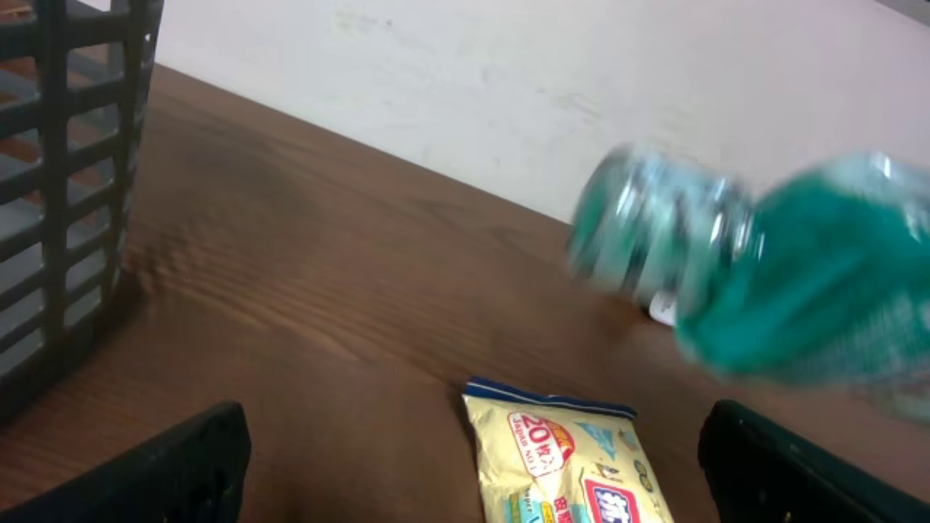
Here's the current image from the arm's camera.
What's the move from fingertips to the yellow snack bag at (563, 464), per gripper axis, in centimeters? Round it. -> right: 5, then down: 14, then forward: 11
